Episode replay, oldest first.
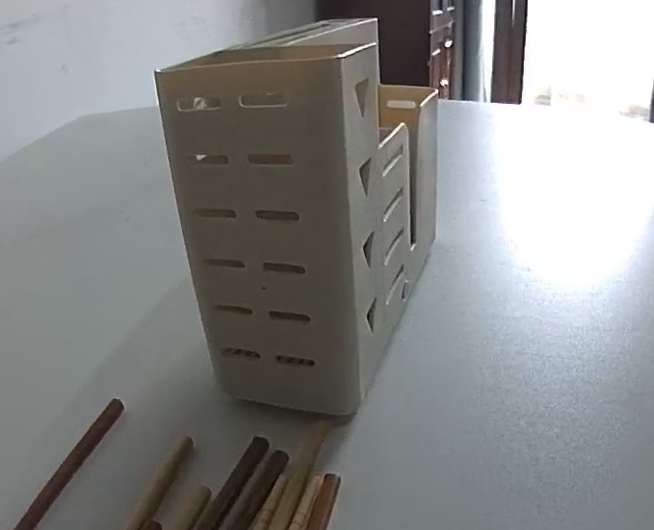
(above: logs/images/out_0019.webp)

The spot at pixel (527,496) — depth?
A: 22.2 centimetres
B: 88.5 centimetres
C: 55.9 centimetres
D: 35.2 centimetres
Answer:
A
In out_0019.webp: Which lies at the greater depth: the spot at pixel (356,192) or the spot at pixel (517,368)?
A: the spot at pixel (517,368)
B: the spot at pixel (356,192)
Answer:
A
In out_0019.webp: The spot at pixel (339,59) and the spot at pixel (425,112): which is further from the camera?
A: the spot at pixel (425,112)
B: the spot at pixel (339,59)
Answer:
A
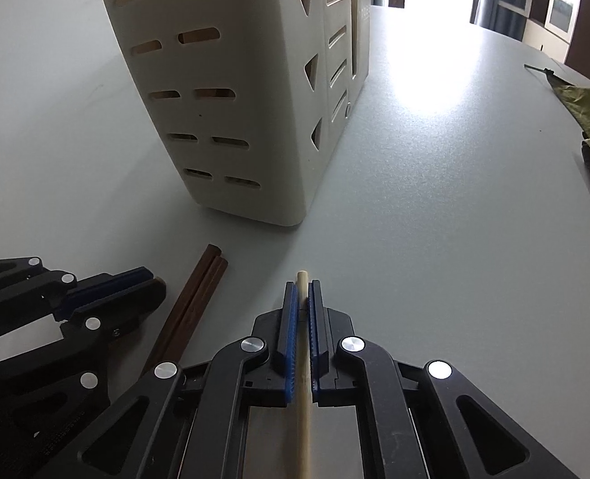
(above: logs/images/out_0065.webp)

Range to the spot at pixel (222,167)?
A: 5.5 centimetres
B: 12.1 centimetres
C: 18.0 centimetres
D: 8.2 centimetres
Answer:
B
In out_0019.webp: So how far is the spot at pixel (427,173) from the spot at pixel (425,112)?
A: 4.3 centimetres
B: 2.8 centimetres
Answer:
A
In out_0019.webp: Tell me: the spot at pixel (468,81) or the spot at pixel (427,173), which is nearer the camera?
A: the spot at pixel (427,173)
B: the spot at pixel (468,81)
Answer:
A
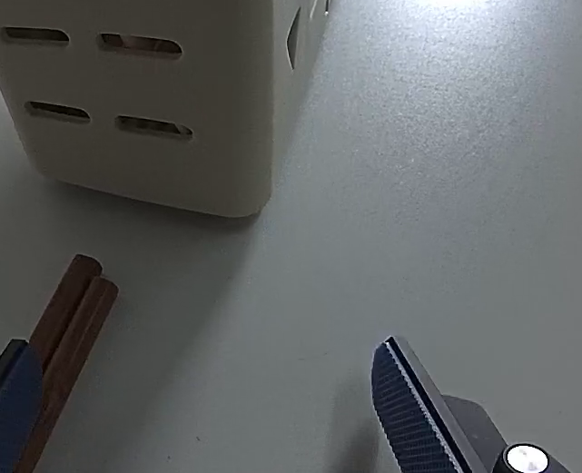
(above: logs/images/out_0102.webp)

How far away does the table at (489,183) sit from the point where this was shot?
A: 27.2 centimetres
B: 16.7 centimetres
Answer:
B
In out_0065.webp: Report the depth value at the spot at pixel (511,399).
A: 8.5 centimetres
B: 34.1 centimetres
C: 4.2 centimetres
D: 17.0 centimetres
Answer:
A
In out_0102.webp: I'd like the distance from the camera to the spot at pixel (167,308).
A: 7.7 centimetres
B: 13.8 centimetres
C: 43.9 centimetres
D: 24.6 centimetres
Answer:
B
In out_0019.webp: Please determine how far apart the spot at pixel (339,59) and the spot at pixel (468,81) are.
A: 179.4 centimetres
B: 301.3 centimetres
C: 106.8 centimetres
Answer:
B
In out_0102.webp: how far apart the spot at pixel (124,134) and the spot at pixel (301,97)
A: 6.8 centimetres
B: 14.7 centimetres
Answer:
A
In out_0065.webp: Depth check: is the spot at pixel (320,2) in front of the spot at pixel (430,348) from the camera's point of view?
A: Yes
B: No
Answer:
A
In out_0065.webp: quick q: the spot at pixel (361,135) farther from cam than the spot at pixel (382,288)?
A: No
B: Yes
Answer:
B
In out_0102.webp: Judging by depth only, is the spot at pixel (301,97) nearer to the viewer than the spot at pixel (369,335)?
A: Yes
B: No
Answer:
B
